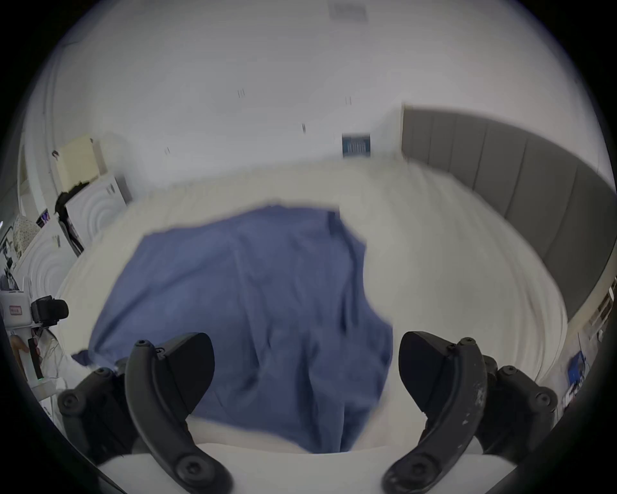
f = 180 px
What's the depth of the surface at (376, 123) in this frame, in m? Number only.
0.894

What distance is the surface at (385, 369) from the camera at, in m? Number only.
0.183

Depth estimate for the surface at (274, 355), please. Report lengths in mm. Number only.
213

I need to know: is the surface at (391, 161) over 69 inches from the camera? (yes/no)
no

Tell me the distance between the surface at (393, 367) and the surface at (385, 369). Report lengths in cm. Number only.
1.3

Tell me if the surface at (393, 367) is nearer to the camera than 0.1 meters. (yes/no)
no

